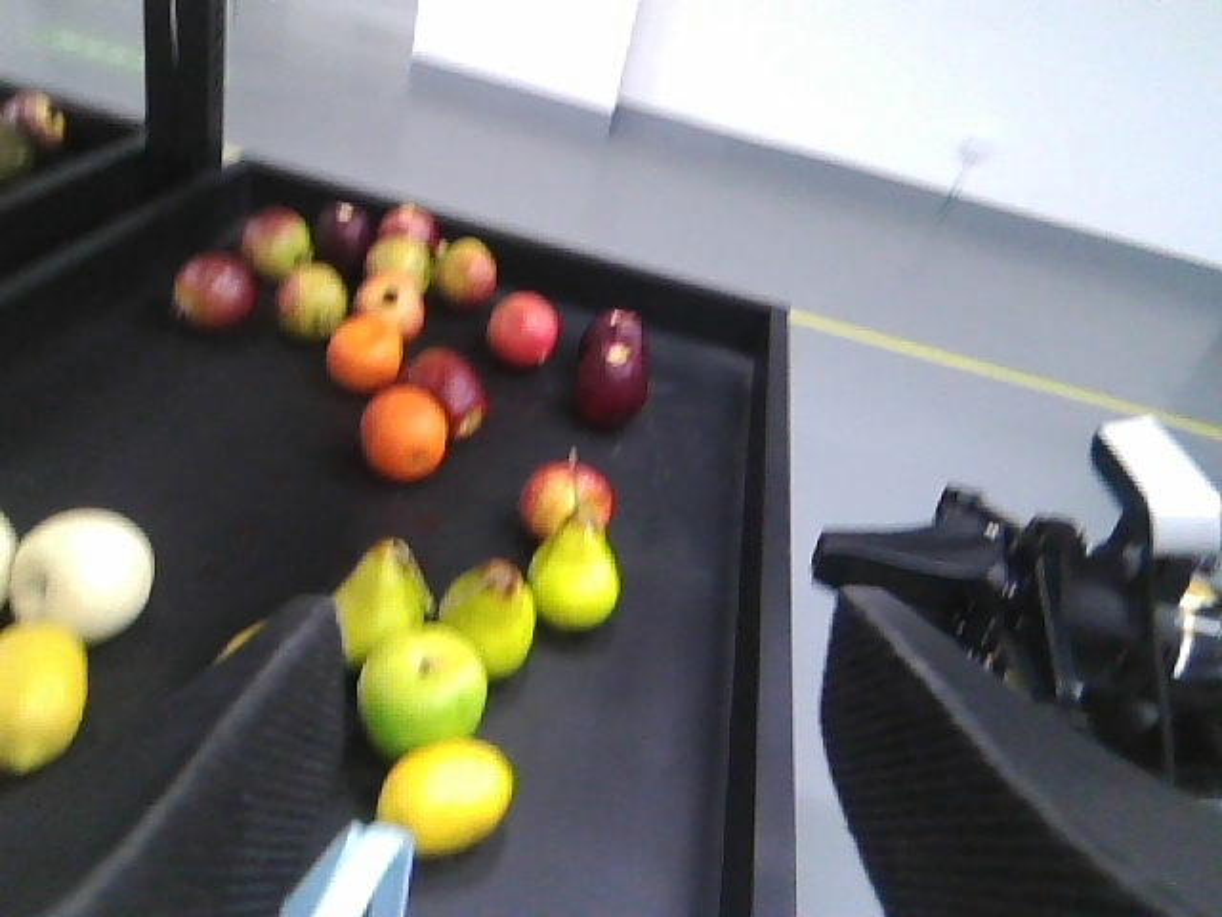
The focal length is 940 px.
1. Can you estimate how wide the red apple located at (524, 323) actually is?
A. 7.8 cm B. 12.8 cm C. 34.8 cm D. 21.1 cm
A. 7.8 cm
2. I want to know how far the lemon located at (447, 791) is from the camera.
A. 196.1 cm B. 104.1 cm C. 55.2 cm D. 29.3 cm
C. 55.2 cm
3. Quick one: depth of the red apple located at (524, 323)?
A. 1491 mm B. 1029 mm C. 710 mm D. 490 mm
B. 1029 mm
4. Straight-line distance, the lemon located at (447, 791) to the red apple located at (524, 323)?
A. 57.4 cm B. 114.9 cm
A. 57.4 cm
